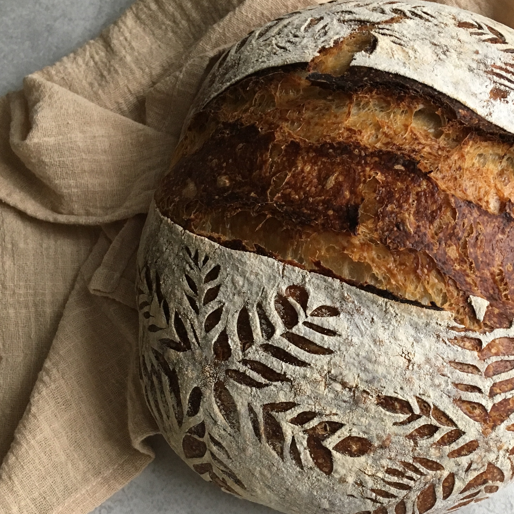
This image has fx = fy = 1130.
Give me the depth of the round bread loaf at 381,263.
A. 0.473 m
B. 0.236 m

A.

